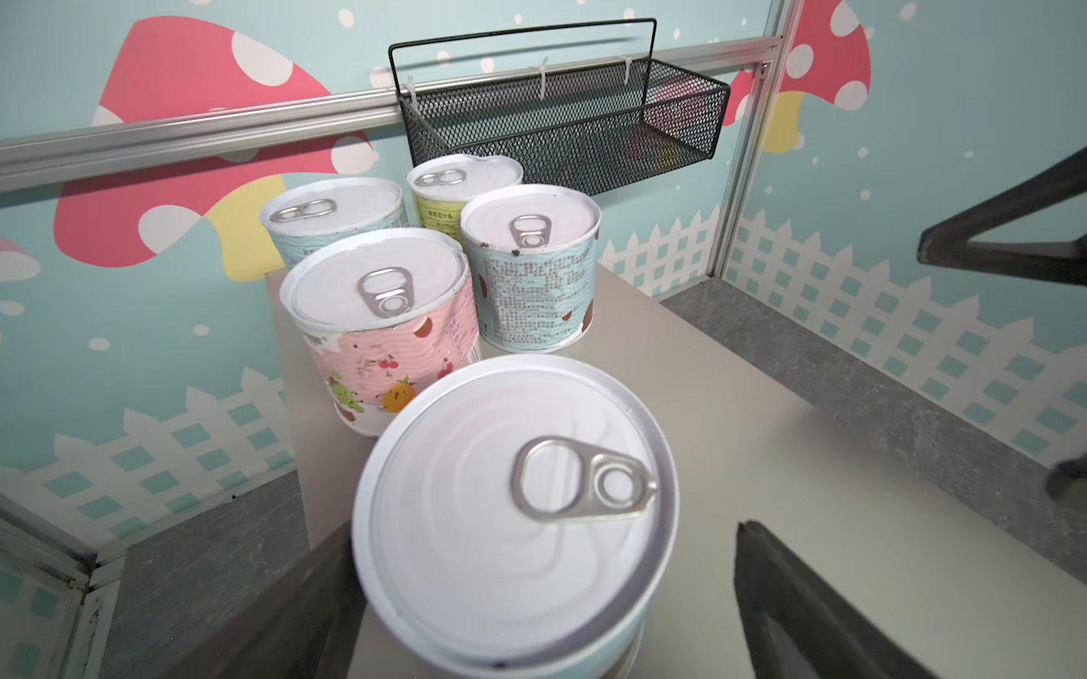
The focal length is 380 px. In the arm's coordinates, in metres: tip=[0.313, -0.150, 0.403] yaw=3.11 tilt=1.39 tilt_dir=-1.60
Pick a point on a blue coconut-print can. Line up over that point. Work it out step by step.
Blue coconut-print can: at (326, 210)
Spot straight below the gripper: (547, 547)
Gap right in the picture: about -0.123 m
Gap up in the picture: about 0.164 m
Picture right, in the arm's axes = (cos(yaw), sin(yaw)) = (cos(3.11), sin(3.11)) = (-1.000, 0.032)
Picture up, in the arm's axes = (-sin(yaw), cos(yaw)) = (-0.032, -1.000)
Move = gap right * picture right + gap up * picture up = -0.123 * (-1.000, 0.032) + 0.164 * (-0.032, -1.000) = (0.118, -0.168) m
Goal = tip + move = (0.313, -0.150) + (0.118, -0.168) = (0.431, -0.318) m
Length of the move = sqrt(0.118^2 + (-0.168)^2) = 0.205 m
Lined up before the move (within 0.02 m)? 0.205 >= 0.02, so no
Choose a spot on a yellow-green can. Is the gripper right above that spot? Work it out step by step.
Yellow-green can: at (447, 180)
Spot straight below the gripper: (547, 547)
Gap right in the picture: about -0.064 m
Gap up in the picture: about 0.208 m
Picture right, in the arm's axes = (cos(yaw), sin(yaw)) = (cos(3.11), sin(3.11)) = (-1.000, 0.032)
Picture up, in the arm's axes = (-sin(yaw), cos(yaw)) = (-0.032, -1.000)
Move = gap right * picture right + gap up * picture up = -0.064 * (-1.000, 0.032) + 0.208 * (-0.032, -1.000) = (0.057, -0.210) m
Goal = tip + move = (0.313, -0.150) + (0.057, -0.210) = (0.370, -0.360) m
Length of the move = sqrt(0.057^2 + (-0.210)^2) = 0.218 m
Lined up (within 0.02 m)? 0.218 >= 0.02, so no
